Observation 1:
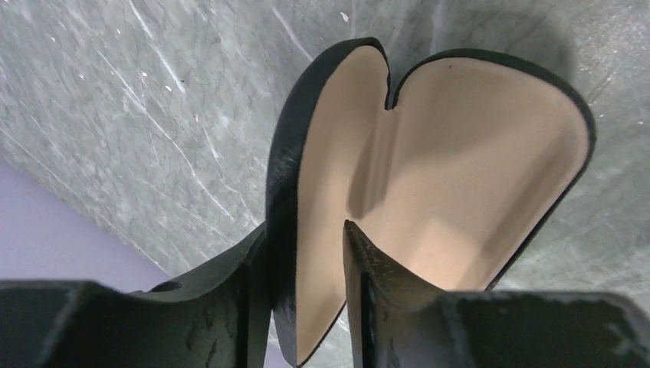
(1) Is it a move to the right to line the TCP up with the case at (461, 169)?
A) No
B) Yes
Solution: B
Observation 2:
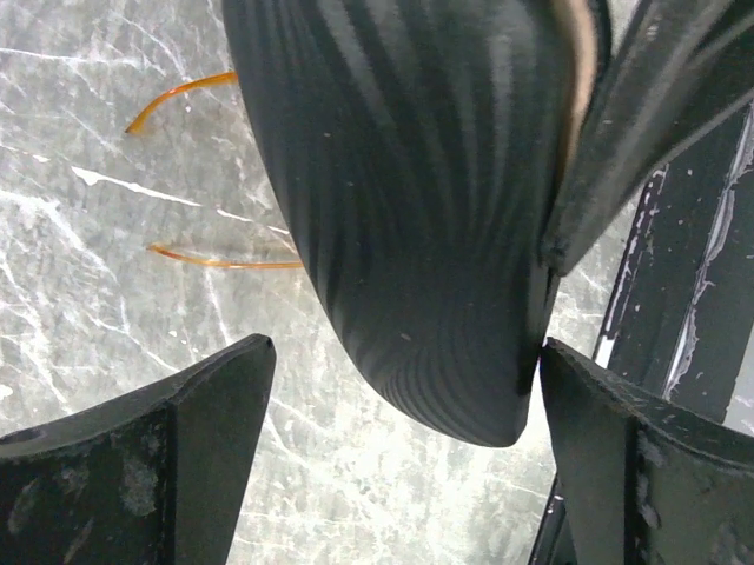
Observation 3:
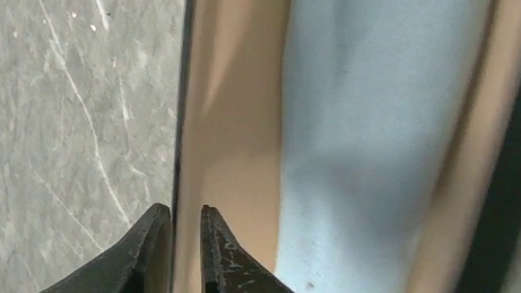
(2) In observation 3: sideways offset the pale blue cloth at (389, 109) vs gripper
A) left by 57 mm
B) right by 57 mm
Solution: B
